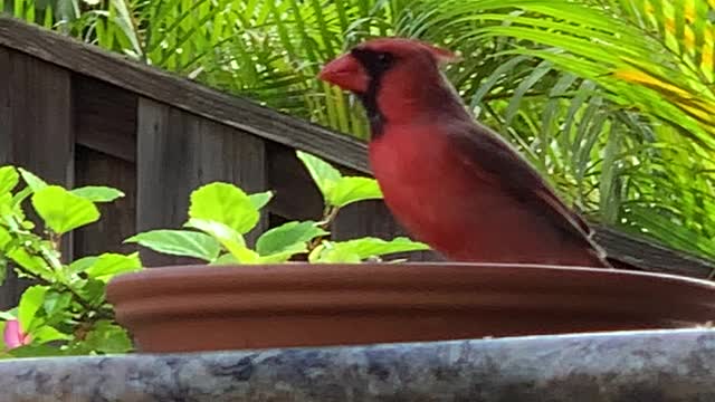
| estimated 3D distance, the red cardinal bird at pixel <453, 163> to the point at <40, 318> | 0.239 m. |
| farther from camera (the green leaf at pixel <366, 249> vs the point at <131, 68>) | The point at <131, 68>. |
| estimated depth of the red cardinal bird at pixel <453, 163> | 0.973 m. |
